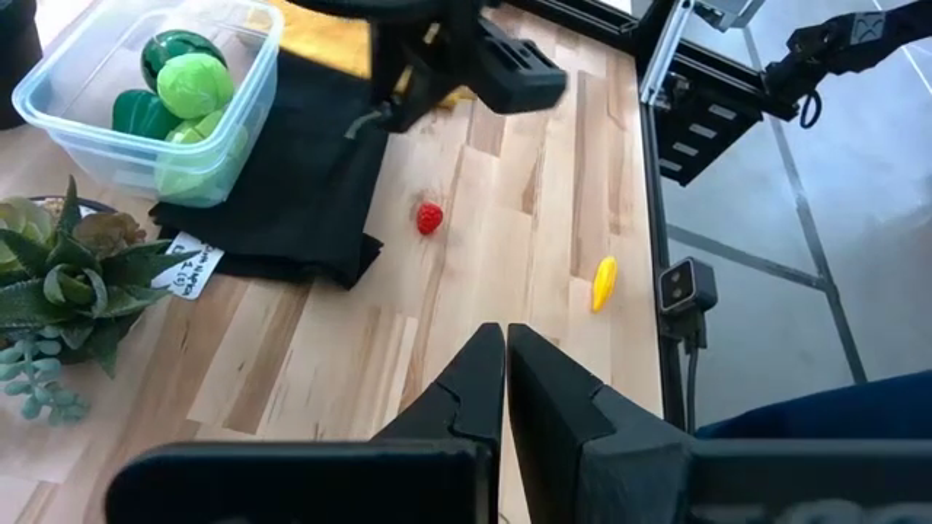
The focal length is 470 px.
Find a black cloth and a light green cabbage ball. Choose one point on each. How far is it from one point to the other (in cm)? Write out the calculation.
Black cloth: at (286, 224), depth ≈ 37.3 cm
Light green cabbage ball: at (195, 82), depth ≈ 34.1 cm
Difference in the image plane ≈ 11.5 cm
Depth difference = 37.3 - 34.1 = 3.2 cm
Straight-line distance = sqrt(difference in the image plane^2 + depth difference^2) = sqrt(11.5^2 + 3.2^2) = 11.9 cm
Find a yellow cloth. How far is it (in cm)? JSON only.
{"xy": [328, 38], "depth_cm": 49.1}
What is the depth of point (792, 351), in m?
1.776
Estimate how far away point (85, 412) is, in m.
0.285
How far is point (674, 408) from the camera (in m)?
0.416
